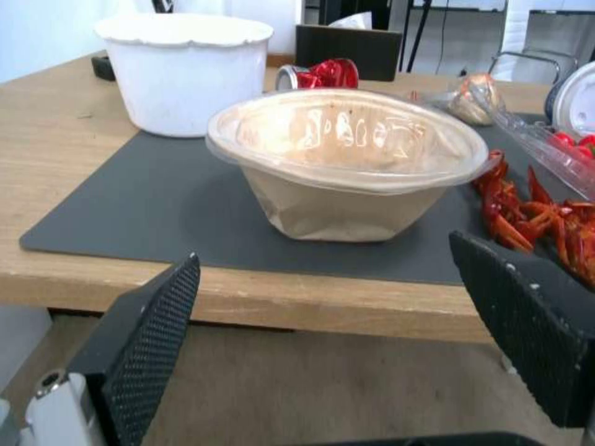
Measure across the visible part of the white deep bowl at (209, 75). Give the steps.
Actual span: about 18.5 cm
Edge pixels: (115, 75), (264, 75)
Span in pixels = 264 - 115 = 149 px
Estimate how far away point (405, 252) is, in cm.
24.9
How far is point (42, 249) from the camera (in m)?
0.230
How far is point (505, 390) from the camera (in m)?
1.045
